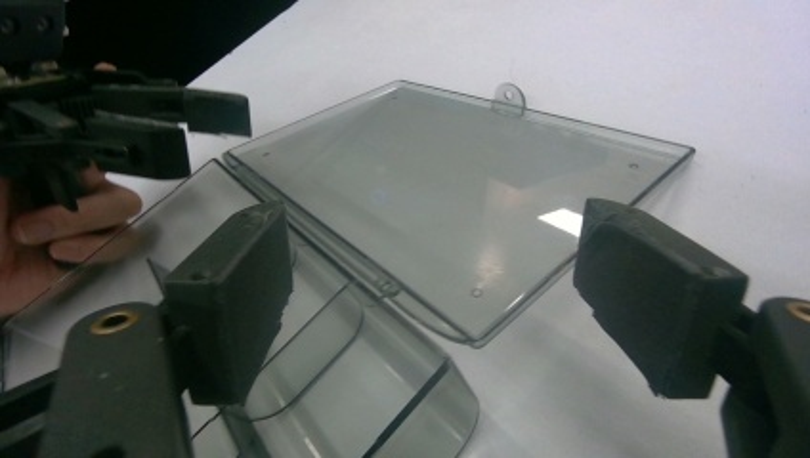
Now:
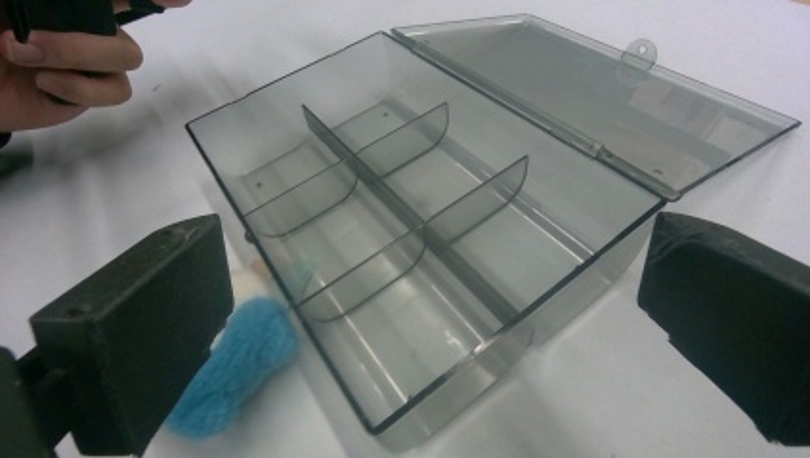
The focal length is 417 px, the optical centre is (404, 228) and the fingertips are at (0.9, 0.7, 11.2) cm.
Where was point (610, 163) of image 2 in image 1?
[390, 309]
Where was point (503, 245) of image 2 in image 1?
[346, 399]
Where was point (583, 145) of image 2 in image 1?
[371, 283]
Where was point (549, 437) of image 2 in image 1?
out of view
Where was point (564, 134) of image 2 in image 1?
[354, 271]
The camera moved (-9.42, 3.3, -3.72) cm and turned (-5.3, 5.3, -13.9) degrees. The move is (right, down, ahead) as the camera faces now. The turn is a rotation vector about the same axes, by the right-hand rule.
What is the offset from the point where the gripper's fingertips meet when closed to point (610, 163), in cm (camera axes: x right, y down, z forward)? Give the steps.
Same point in image 1: (390, 309)
Lens distortion: small
Corrected for the turn = (390, 309) rotated by (5.3, -5.3, 13.9) degrees = (338, 260)
Shift in x = 338 - 610 = -272 px
Pixels from centre = 338 - 404 = -66 px
Depth = (focal length × move right - pixels from centre × move ahead) / shift = (417 × (-9.42) - (-66) × (-3.72)) / (-272) = (-3928.14 - 245.52) / (-272) = -4173.66 / (-272) = 15.3 cm
Right of the camera = (x - centre x) × depth / focal length = (610 - 404) × 15.3 / 417 = 7.6 cm
Down from the camera = (y - centre y) × depth / focal length = (163 - 228) × 15.3 / 417 = -2.4 cm
From the fingertips = (right, down, depth) - fingertips = (7.6, -2.4, 15.3) - (0.9, 0.7, 11.2) = (6.7, -3.1, 4.1) cm
If I closed now, would that point be between the fingertips? no
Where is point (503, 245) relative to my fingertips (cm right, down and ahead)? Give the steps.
Same point in image 1: (346, 399)
Lens distortion: small
Corrected for the turn = (346, 399) rotated by (5.3, -5.3, 13.9) degrees = (274, 336)
Shift in x = 274 - 503 = -229 px
Pixels from centre = 274 - 404 = -130 px
Depth = (focal length × move right - pixels from centre × move ahead) / shift = (417 × (-9.42) - (-130) × (-3.72)) / (-229) = (-3928.14 - 483.6) / (-229) = -4411.74 / (-229) = 19.3 cm
Right of the camera = (x - centre x) × depth / focal length = (503 - 404) × 19.3 / 417 = 4.6 cm
Down from the camera = (y - centre y) × depth / focal length = (245 - 228) × 19.3 / 417 = 0.8 cm
From the fingertips = (right, down, depth) - fingertips = (4.6, 0.8, 19.3) - (0.9, 0.7, 11.2) = (3.7, 0.1, 8.1) cm
If I closed now, would that point be between the fingertips? no
